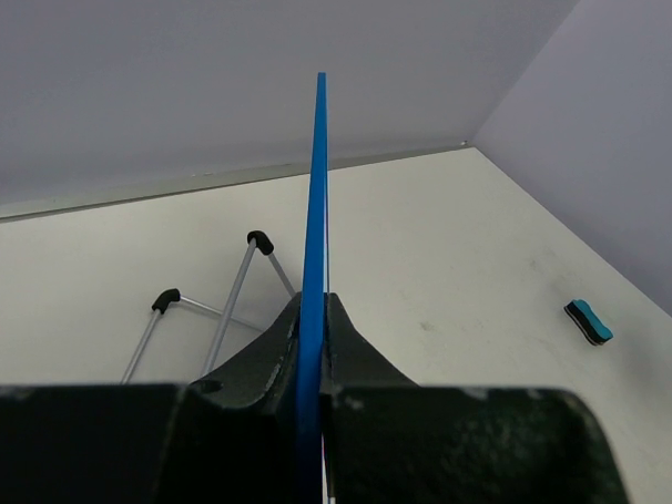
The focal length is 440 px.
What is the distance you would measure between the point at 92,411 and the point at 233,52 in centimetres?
44.2

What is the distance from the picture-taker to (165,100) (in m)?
0.408

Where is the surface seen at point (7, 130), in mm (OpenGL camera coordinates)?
(-254, 94, -332)

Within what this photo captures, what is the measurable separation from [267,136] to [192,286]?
0.246 meters

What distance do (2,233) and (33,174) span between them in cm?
6.6

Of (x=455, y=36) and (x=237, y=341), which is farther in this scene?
(x=455, y=36)

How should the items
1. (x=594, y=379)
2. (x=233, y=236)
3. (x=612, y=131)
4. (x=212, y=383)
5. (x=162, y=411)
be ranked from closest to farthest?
1. (x=162, y=411)
2. (x=212, y=383)
3. (x=233, y=236)
4. (x=594, y=379)
5. (x=612, y=131)

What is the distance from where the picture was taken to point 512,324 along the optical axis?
580mm

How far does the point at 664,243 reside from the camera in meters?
0.880

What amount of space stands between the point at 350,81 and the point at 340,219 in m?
0.186

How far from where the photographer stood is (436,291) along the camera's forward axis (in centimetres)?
55.0

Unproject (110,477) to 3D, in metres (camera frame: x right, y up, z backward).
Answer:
(-0.016, -0.016, -0.031)

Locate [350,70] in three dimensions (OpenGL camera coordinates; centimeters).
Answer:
(1.9, 23.4, -56.0)

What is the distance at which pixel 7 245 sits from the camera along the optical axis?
331 millimetres

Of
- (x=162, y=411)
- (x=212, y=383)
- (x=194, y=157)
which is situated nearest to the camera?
(x=162, y=411)

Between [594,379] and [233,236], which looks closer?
[233,236]

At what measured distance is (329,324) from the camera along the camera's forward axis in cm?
11.2

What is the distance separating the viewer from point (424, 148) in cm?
92.3

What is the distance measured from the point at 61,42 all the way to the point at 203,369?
26.2cm

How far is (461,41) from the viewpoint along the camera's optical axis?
2.254 ft

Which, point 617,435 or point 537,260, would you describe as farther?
point 537,260

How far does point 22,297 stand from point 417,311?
1.237ft

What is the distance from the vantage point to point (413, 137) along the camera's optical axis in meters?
0.845
